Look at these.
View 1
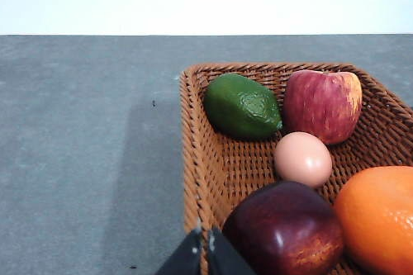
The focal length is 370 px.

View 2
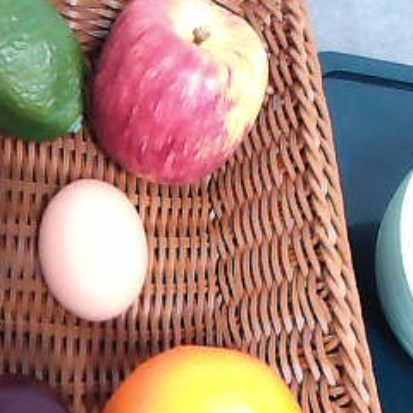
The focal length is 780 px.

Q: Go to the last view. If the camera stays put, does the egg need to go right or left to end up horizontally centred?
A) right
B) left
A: A
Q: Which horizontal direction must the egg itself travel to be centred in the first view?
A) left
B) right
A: A
